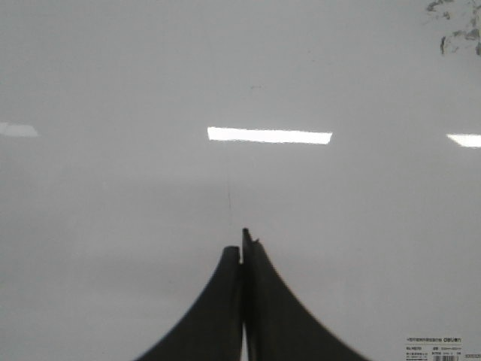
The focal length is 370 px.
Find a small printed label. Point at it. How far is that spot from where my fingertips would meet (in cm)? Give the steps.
Where the fingertips would meet: pixel (247, 273), depth ≈ 11.7 cm
Small printed label: pixel (443, 350), depth ≈ 32.5 cm
Forward = object depth − fingertip depth = 32.5 − 11.7 = 20.8 cm
Right of the fingertips ≈ 17.6 cm
Down from the fingertips ≈ 12.3 cm
Distance = √(forward² + right² + down²) = √(20.8² + 17.6² + 12.3²) = 29.9 cm
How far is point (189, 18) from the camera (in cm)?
30.9
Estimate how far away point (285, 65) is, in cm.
30.9
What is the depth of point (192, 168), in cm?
30.9
